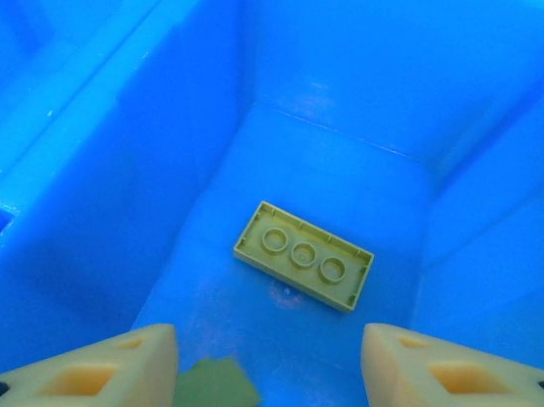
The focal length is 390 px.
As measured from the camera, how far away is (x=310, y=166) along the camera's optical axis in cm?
23.1

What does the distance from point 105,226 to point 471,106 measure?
0.591 ft

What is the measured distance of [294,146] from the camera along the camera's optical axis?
0.774 ft

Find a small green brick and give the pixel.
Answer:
(208, 392)

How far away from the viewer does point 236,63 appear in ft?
0.612

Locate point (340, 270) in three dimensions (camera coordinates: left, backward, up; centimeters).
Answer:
(-3.4, -19.3, -3.3)

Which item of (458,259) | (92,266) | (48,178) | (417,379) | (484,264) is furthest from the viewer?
(458,259)

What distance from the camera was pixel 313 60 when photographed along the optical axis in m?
0.206

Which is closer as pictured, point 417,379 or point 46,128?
point 417,379

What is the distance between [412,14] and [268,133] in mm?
103

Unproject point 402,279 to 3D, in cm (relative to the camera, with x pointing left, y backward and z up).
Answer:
(-6.8, -20.1, -3.9)

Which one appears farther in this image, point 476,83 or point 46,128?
point 476,83

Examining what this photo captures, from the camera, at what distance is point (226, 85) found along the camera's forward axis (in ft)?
0.610

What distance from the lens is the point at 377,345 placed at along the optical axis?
8.3 centimetres

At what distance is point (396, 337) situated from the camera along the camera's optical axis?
0.266ft

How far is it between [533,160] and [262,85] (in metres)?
0.147

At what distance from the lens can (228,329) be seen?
0.182 metres

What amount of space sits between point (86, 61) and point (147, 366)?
8.7cm
